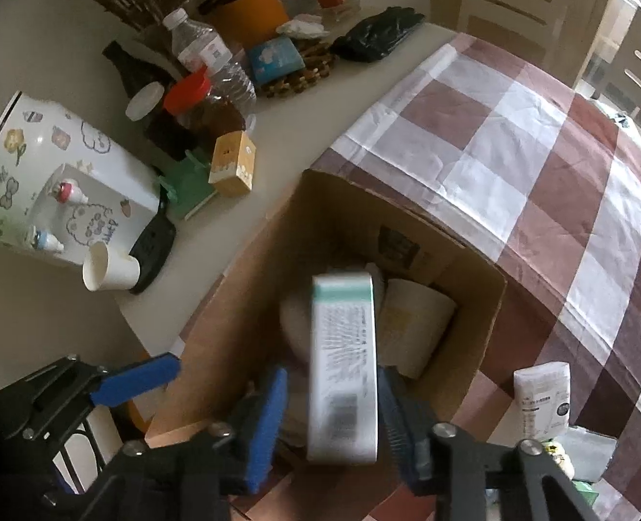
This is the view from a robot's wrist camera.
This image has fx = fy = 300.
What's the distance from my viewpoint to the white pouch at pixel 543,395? 21.3 cm
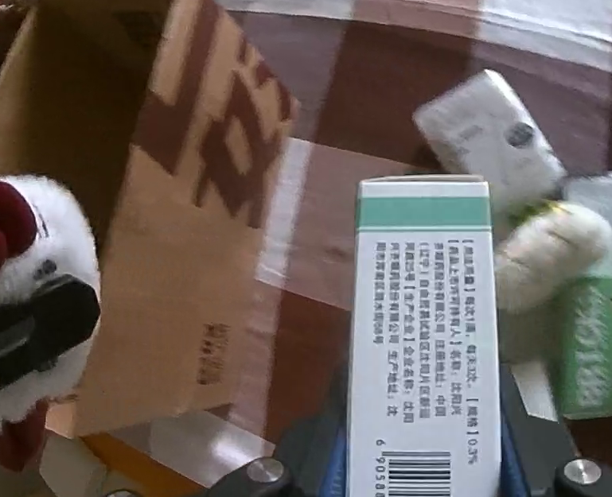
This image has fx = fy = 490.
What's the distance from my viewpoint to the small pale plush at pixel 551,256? 23.5 cm
